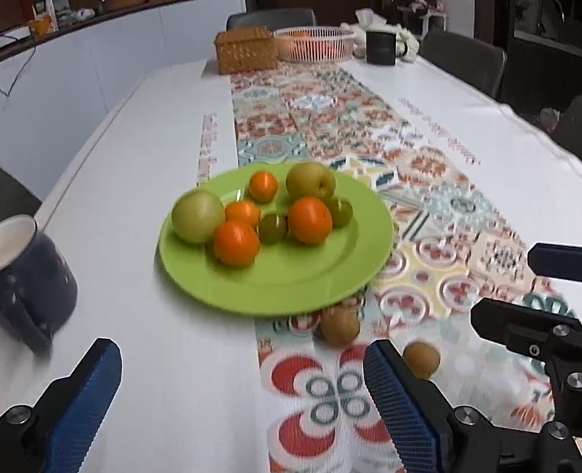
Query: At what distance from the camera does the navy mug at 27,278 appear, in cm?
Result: About 22 centimetres
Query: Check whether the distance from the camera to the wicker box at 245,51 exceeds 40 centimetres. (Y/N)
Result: Y
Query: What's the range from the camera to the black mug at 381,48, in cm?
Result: About 85 centimetres
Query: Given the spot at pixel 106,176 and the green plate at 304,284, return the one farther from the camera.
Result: The spot at pixel 106,176
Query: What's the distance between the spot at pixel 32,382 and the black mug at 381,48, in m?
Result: About 1.01 metres
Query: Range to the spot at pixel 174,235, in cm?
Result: About 32 centimetres
